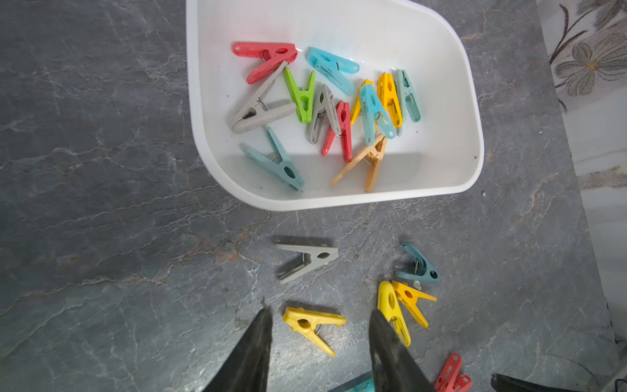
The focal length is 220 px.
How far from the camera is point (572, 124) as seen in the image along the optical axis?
0.471 m

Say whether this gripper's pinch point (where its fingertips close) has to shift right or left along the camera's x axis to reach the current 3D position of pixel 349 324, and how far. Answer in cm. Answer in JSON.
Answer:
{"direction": "right", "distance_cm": 2.9}

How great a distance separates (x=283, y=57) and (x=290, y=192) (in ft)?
0.369

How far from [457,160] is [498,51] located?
296 millimetres

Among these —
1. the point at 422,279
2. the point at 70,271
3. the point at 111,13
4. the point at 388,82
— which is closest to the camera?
the point at 70,271

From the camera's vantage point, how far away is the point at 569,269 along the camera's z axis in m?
0.358

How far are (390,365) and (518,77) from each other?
510mm

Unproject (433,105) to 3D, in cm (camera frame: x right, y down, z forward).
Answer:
(12.4, -8.9, 23.5)

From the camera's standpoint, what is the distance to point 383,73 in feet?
0.789

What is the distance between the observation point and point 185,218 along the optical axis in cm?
16.4

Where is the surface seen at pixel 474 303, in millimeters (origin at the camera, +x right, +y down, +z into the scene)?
(191, 126, 267)

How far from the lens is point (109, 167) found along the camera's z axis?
0.151m

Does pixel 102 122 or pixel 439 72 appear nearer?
pixel 102 122

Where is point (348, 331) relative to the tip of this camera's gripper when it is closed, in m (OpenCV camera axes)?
(0.028, 0.068, 0.105)

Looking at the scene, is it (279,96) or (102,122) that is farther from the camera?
(279,96)

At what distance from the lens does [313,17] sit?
188mm

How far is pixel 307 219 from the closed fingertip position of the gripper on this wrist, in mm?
109

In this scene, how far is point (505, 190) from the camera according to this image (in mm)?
319

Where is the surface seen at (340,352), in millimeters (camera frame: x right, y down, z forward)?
(20, 132, 195)

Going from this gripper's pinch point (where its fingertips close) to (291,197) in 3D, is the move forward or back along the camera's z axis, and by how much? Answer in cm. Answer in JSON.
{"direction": "forward", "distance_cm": 9.5}

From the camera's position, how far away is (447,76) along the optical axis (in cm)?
22.0

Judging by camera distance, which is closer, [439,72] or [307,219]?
[307,219]

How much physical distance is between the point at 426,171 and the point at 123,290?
27.6 cm

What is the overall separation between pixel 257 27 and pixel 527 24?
533 mm

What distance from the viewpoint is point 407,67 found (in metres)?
0.247

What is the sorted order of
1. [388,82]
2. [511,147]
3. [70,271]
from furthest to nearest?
[511,147] > [388,82] > [70,271]

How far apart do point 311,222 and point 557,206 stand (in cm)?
44.2
